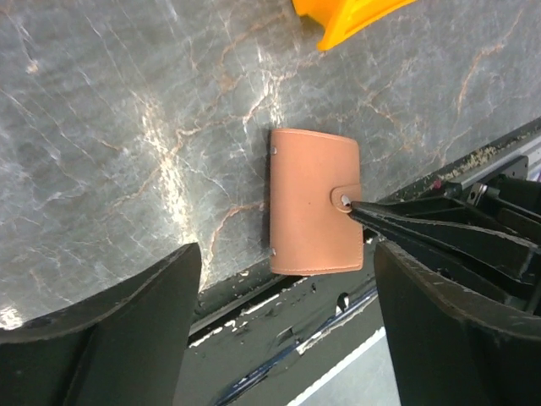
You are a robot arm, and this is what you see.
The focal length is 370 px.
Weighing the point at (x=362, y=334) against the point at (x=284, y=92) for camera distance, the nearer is the point at (x=284, y=92).
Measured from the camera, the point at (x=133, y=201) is 23 cm away.
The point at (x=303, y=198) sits 26 cm from the camera.
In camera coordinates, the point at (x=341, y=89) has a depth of 30 cm.
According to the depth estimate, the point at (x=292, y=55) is 27 cm from the camera.
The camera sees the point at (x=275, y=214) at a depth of 27 cm.
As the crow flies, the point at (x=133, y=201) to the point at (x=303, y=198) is 11 cm.
